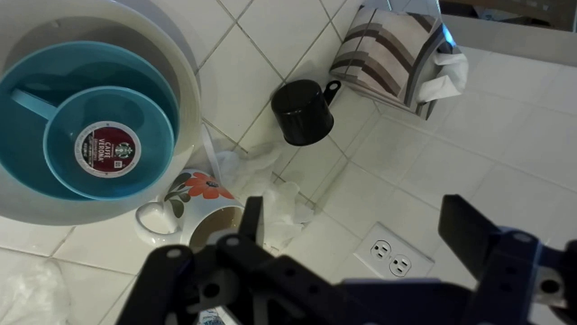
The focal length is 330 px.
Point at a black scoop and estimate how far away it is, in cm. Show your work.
Location: (302, 113)
Edge pixels: (303, 146), (306, 79)
Size in pixels = √((306 − 303)² + (146 − 79)²) = 67 px
Actual size ≈ 9.2 cm
Depth = focal length × actual size / size in pixels = 330 × 9.2 / 67 = 45.3 cm
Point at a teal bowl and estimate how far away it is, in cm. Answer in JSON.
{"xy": [22, 154], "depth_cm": 27.8}
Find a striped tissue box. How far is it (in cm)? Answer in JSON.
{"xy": [383, 54], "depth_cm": 45.4}
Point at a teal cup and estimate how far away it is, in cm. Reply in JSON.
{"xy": [153, 113], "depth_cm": 31.6}
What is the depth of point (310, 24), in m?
0.459
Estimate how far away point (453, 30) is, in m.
0.671
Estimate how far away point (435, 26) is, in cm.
42.6
